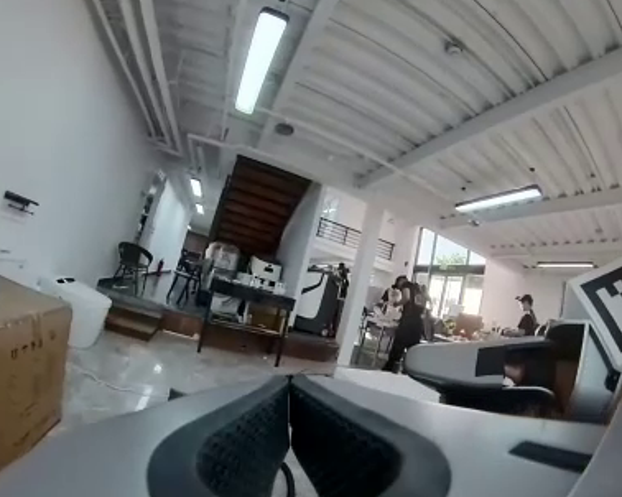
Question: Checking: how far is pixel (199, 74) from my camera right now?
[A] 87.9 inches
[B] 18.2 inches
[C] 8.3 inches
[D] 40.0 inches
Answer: [A]

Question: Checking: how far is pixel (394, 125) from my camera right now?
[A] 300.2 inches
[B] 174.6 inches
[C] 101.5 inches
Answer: [C]

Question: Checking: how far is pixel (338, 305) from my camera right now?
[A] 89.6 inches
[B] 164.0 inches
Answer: [B]

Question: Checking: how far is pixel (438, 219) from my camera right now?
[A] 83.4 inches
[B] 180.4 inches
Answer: [B]

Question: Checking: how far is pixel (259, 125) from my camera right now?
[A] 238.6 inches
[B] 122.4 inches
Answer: [B]

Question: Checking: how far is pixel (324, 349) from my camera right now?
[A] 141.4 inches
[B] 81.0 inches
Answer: [A]

